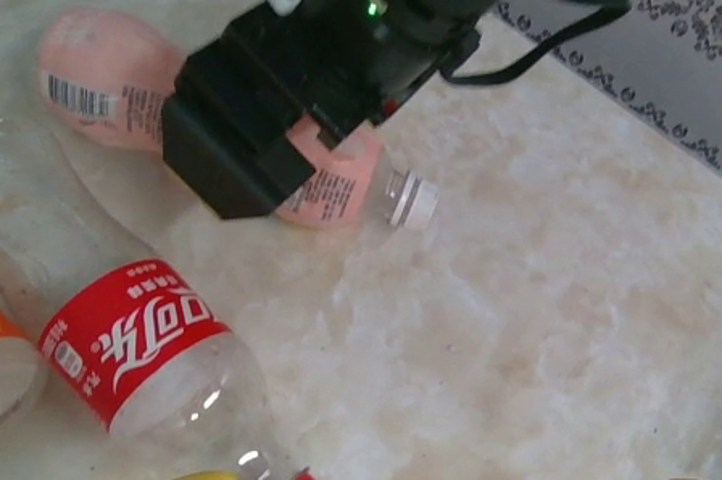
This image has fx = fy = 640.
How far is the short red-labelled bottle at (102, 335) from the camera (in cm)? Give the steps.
True span: about 5.9 cm
Edge pixels: (60, 375), (173, 269)
Apparent span = sqrt((173 - 60)^2 + (375 - 269)^2) = 155 px
Distance = focal length * true span / apparent span = 640 * 5.9 / 155 = 24.4 cm
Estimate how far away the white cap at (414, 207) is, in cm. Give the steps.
True span: about 2.7 cm
Edge pixels: (408, 227), (424, 180)
Apparent span = sqrt((424 - 408)^2 + (227 - 180)^2) = 50 px
Distance = focal length * true span / apparent span = 640 * 2.7 / 50 = 34.6 cm
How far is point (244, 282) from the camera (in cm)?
33.6
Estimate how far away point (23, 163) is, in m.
0.288
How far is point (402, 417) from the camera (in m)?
0.327
